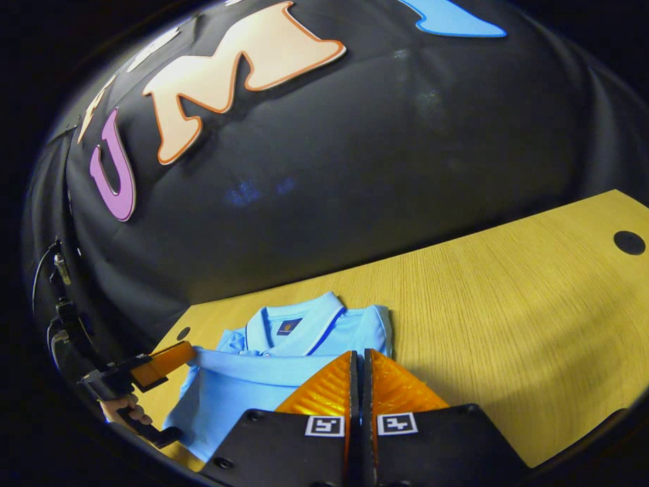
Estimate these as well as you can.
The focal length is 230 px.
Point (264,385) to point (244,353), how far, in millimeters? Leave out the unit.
95

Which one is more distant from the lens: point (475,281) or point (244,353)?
point (244,353)

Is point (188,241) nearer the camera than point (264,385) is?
no

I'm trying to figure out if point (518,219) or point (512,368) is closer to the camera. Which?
point (512,368)

